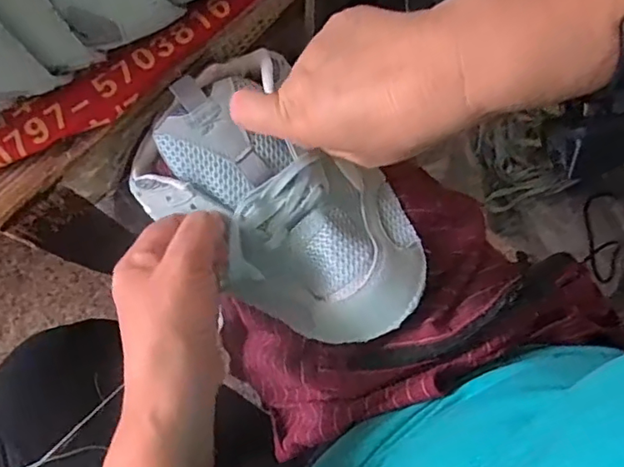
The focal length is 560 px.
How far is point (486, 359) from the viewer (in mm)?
345

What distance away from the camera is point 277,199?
0.346m

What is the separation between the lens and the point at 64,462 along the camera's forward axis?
369mm

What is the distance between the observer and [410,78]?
25.4 centimetres

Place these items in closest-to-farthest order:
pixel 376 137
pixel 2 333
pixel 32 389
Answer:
pixel 376 137
pixel 32 389
pixel 2 333

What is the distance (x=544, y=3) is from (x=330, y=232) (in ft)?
0.553

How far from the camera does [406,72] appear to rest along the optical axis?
0.836 ft

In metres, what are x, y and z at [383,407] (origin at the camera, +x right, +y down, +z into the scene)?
(0.044, 0.109, 0.353)

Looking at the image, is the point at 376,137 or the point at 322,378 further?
the point at 322,378

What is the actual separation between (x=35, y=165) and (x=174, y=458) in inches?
8.15

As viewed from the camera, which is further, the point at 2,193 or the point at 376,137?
the point at 2,193

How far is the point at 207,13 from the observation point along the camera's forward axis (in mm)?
364

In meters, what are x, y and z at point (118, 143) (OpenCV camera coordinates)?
(-0.134, -0.062, 0.377)

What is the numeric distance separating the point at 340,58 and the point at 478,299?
175 mm

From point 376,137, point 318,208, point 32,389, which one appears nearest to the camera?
point 376,137

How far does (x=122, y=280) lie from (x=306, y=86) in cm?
15.1

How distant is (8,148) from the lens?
34.2 centimetres

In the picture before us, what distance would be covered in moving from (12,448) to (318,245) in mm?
252

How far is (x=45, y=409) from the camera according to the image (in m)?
0.380

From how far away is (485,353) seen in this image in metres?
0.345

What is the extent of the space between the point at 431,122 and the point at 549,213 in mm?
544

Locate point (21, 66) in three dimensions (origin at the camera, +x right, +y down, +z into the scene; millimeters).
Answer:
(-160, -92, 295)
